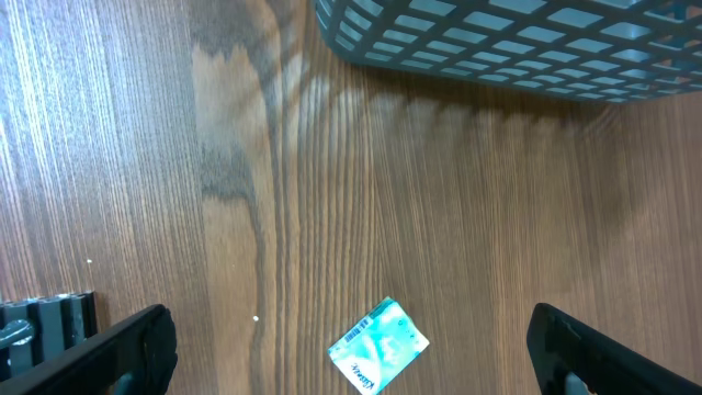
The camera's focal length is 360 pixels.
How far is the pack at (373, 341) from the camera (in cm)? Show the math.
Physical size ≈ 5.7 cm
Edge pixels: (356, 323), (401, 372)
Size in pixels = √((401 − 356)² + (372 − 323)²) = 67 px
Depth = focal length × physical size / size in pixels = 360 × 5.7 / 67 = 30.6 cm
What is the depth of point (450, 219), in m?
0.355
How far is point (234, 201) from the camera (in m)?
0.302
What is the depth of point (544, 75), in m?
0.285
